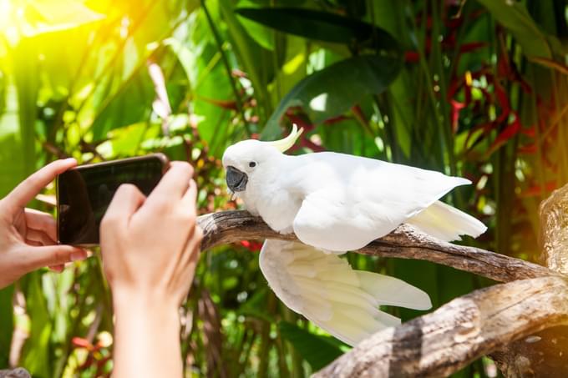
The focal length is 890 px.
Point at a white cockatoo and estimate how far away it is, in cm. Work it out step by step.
Position in the image: (337, 228)
Edges: (222, 160), (430, 303)
Size in pixels = √((430 − 222)² + (303 − 160)²) = 252 px
True size ≈ 33.2 cm
Depth = focal length × true size / size in pixels = 890 × 33.2 / 252 = 117.3 cm
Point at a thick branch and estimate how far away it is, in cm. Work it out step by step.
Position in the image: (381, 248)
Edges: (198, 220), (554, 273)
Size in pixels = √((554 − 198)² + (273 − 220)²) = 360 px
True size ≈ 47.4 cm
Depth = focal length × true size / size in pixels = 890 × 47.4 / 360 = 117.2 cm
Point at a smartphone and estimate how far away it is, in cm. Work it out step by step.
Position in the image: (98, 194)
Edges: (57, 224), (162, 153)
Size in pixels = √((162 − 57)² + (224 − 153)²) = 127 px
True size ≈ 14.0 cm
Depth = focal length × true size / size in pixels = 890 × 14.0 / 127 = 98.1 cm
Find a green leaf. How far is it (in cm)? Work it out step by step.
Position in the image: (318, 26)
Edges: (235, 11), (397, 42)
Size in pixels = √((397 − 235)² + (42 − 11)²) = 165 px
True size ≈ 30.1 cm
Depth = focal length × true size / size in pixels = 890 × 30.1 / 165 = 162.4 cm
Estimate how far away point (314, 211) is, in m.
1.091
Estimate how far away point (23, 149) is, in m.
1.783
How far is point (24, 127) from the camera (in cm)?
179.6
